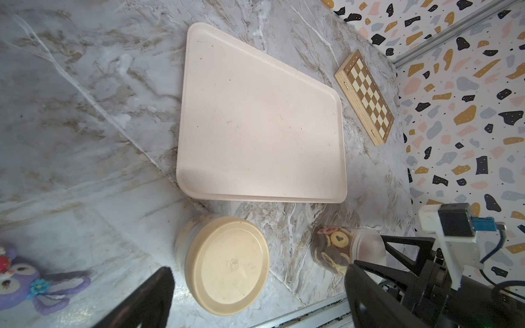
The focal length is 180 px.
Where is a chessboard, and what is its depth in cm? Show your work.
Position in the image: (352, 75)
Opposite edges: (345, 60), (387, 139)
Apparent span = √((387 − 345)² + (139 − 60)²) = 89 px
Physical span ≈ 24.3 cm
Depth = focal length × physical span ÷ apparent span = 180 × 24.3 ÷ 89 = 49.1 cm
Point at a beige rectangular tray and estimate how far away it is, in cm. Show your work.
Position in the image: (261, 145)
Opposite edges: (260, 200), (268, 55)
Apparent span = √((268 − 260)² + (200 − 55)²) = 145 px
Physical span ≈ 26.6 cm
Depth = focal length × physical span ÷ apparent span = 180 × 26.6 ÷ 145 = 33.0 cm
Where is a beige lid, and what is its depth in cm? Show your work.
Position in the image: (228, 253)
Opposite edges: (186, 255), (267, 276)
Apparent span = √((267 − 186)² + (276 − 255)²) = 84 px
Physical span ≈ 8.2 cm
Depth = focal length × physical span ÷ apparent span = 180 × 8.2 ÷ 84 = 17.6 cm
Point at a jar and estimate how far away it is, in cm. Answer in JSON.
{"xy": [341, 245], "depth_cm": 31.3}
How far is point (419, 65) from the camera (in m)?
0.711
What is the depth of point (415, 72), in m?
0.719
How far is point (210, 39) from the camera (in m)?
0.305
